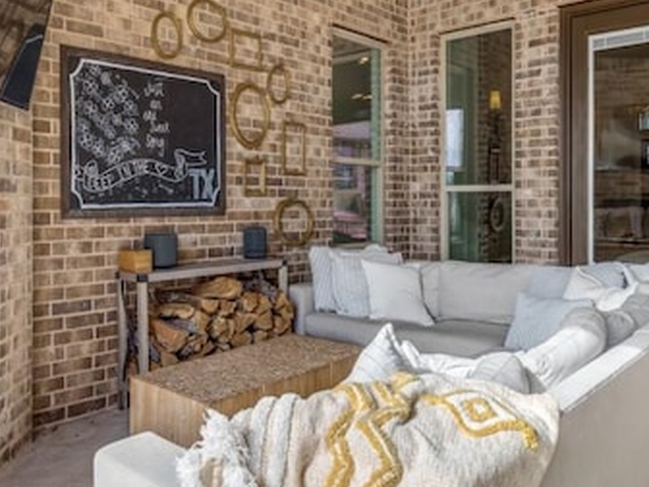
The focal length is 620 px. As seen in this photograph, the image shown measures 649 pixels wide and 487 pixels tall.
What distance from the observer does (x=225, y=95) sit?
3846mm

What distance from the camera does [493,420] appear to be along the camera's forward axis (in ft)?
3.83

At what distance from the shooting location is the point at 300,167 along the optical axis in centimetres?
443

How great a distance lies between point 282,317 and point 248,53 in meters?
1.75

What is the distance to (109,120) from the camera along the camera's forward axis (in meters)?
3.25

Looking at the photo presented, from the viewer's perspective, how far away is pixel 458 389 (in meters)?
1.28

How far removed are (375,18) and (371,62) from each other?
1.20 ft

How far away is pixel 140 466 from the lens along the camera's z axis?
1.33 m

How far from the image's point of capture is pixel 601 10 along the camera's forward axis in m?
4.41

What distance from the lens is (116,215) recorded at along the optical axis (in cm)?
334

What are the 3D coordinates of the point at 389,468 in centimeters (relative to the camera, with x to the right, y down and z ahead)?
(10, 37, 106)

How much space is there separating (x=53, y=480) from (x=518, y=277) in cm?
267

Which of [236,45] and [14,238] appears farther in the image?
[236,45]

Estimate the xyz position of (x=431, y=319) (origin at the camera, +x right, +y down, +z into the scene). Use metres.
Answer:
(0.64, 0.44, 3.79)

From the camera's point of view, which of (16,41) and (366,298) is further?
(366,298)

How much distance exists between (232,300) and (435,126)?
2.63 meters

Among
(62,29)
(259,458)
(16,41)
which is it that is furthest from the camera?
(62,29)

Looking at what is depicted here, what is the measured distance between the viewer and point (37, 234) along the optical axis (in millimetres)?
3020

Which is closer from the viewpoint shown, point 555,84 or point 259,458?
point 259,458

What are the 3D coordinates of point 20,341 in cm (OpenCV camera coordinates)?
(-137, 43, 276)

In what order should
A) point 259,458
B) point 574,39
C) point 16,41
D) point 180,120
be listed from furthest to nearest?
point 574,39 > point 180,120 > point 16,41 > point 259,458

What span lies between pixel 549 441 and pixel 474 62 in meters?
4.41

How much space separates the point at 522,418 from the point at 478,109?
4.30 m
